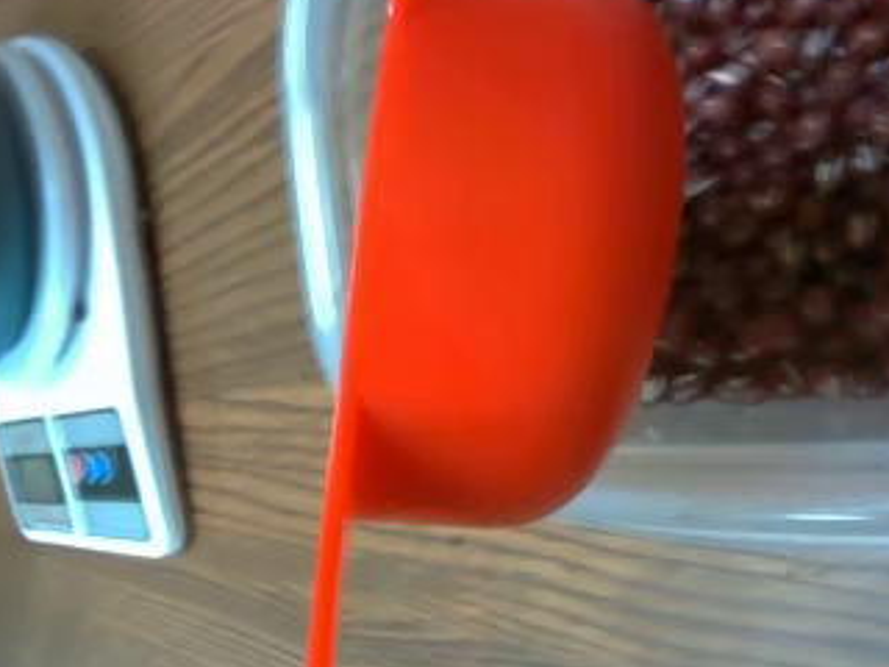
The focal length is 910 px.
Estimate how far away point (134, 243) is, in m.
0.345
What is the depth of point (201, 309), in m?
0.334
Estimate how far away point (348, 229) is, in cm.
16.6
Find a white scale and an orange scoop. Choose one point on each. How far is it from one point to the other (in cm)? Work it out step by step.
White scale: pixel (73, 387), depth ≈ 37.5 cm
Orange scoop: pixel (518, 226), depth ≈ 9.1 cm
Gap in the image plane ≈ 12.7 cm
Depth gap = 37.5 − 9.1 = 28.4 cm
Straight-line distance = √(gap in the image plane² + depth gap²) = √(12.7² + 28.4²) = 31.1 cm
